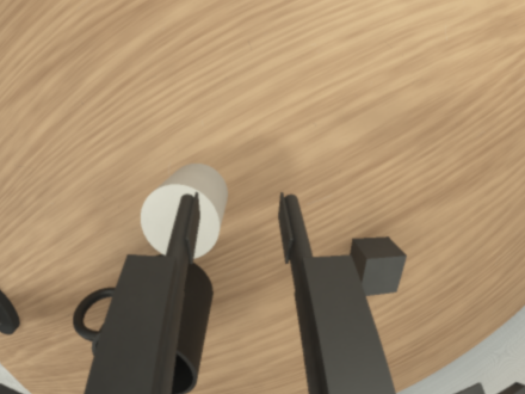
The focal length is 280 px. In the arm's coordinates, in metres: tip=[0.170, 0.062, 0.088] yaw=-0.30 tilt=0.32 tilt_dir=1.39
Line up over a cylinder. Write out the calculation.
Cylinder: pixel (168, 199)
Going straight down, the gripper lands at: (244, 161)
Offset right in the picture: about -0.045 m
Offset up in the picture: about -0.012 m
Picture right, in the arm's axes = (cos(yaw), sin(yaw)) = (cos(-0.30), sin(-0.30)) = (0.955, -0.296)
Picture up, in the arm's axes = (-sin(yaw), cos(yaw)) = (0.296, 0.955)
Move = offset right * picture right + offset up * picture up = -0.045 * (0.955, -0.296) + (-0.012) * (0.296, 0.955) = (-0.047, 0.002) m
New position = tip + move = (0.170, 0.062) + (-0.047, 0.002) = (0.123, 0.064) m
Distance to move = sqrt((-0.047)^2 + 0.002^2) = 0.047 m
Lined up before the move (within 0.02 m)? 0.047 >= 0.02, so no
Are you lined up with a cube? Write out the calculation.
Cube: pixel (378, 264)
Going straight down, the gripper lands at: (244, 161)
Offset right in the picture: about 0.111 m
Offset up in the picture: about -0.075 m
Picture right, in the arm's axes = (cos(yaw), sin(yaw)) = (cos(-0.30), sin(-0.30)) = (0.955, -0.296)
Picture up, in the arm's axes = (-sin(yaw), cos(yaw)) = (0.296, 0.955)
Move = offset right * picture right + offset up * picture up = 0.111 * (0.955, -0.296) + (-0.075) * (0.296, 0.955) = (0.084, -0.104) m
New position = tip + move = (0.170, 0.062) + (0.084, -0.104) = (0.254, -0.042) m
Distance to move = sqrt(0.084^2 + (-0.104)^2) = 0.134 m
Lined up (within 0.02 m)? 0.134 >= 0.02, so no
